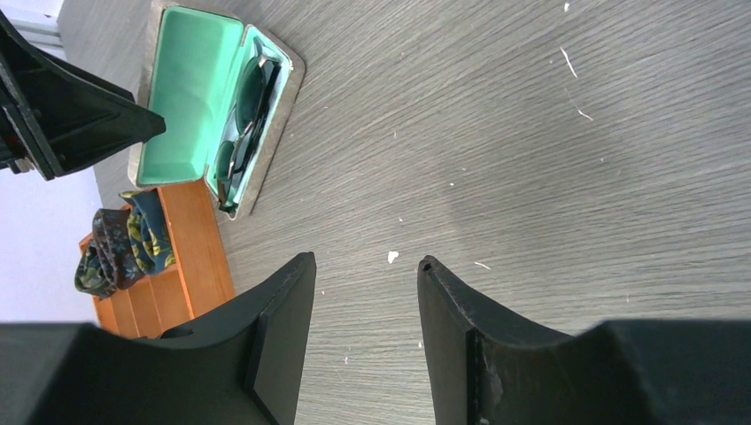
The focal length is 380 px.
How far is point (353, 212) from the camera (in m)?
0.281
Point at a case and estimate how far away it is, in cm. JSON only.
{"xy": [199, 52], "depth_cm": 29.5}
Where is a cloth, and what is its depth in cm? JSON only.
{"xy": [147, 204], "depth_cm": 37.2}
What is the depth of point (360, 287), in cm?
28.8
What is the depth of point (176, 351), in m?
0.046
